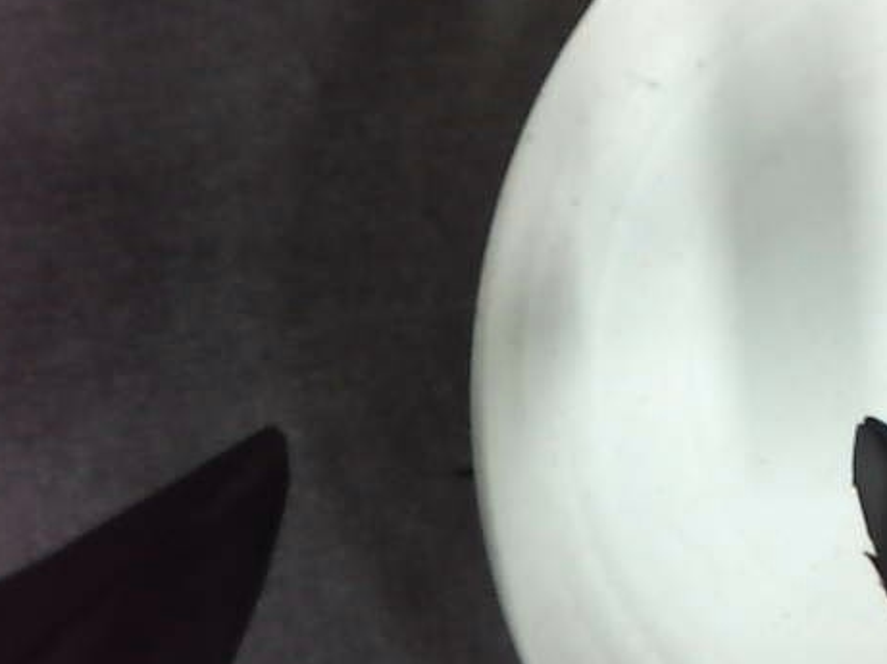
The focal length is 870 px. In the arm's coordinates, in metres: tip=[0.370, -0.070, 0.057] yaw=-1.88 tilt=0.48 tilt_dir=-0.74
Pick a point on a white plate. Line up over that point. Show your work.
White plate: at (843, 164)
Spot straight below the gripper: (558, 430)
Error right in the image: about 0.058 m
Error up in the image: about 0.047 m
Image right, in the arm's axes = (cos(yaw), sin(yaw)) = (cos(-1.88), sin(-1.88)) = (-0.304, -0.953)
Image up, in the arm's axes = (-sin(yaw), cos(yaw)) = (0.953, -0.304)
Move = error right * image right + error up * image up = 0.058 * (-0.304, -0.953) + 0.047 * (0.953, -0.304) = (0.027, -0.070) m
New position = tip + move = (0.370, -0.070) + (0.027, -0.070) = (0.397, -0.140) m
Length of the move = sqrt(0.027^2 + (-0.070)^2) = 0.075 m
Lined up before the move (within 0.02 m)? 0.075 >= 0.02, so no
